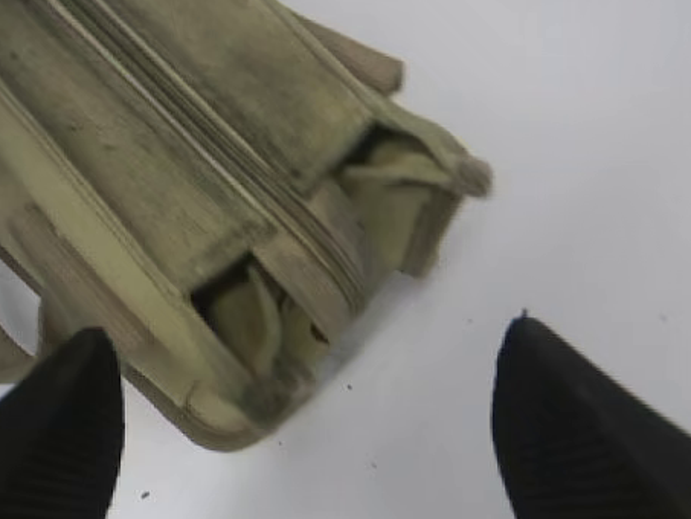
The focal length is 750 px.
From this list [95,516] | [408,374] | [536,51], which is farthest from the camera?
[536,51]

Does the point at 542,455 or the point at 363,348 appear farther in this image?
the point at 363,348

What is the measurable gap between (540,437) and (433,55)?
0.282 metres

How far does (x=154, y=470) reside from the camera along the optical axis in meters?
0.291

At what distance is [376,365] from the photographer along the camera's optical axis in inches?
12.18

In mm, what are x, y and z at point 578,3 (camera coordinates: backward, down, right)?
(-373, -127, 115)

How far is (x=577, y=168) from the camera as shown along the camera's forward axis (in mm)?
344

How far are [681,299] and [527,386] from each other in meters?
0.251

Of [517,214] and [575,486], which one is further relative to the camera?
[517,214]

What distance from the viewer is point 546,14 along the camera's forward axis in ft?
1.212

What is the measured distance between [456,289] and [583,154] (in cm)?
9.0

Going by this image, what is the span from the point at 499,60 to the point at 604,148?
0.064 meters

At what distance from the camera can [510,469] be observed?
0.385 ft

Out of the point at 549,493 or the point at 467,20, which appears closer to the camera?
the point at 549,493

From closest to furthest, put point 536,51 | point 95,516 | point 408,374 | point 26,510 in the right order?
point 26,510 → point 95,516 → point 408,374 → point 536,51

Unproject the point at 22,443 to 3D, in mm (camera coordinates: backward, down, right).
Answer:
(-85, 21, -37)

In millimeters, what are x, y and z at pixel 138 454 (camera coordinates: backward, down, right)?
(-293, 76, -81)

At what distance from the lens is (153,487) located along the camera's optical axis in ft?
0.950

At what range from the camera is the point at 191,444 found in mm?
295

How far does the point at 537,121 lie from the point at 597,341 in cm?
10.4

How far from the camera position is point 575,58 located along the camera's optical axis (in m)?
0.363

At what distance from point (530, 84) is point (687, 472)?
0.988ft

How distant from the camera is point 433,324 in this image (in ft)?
1.038
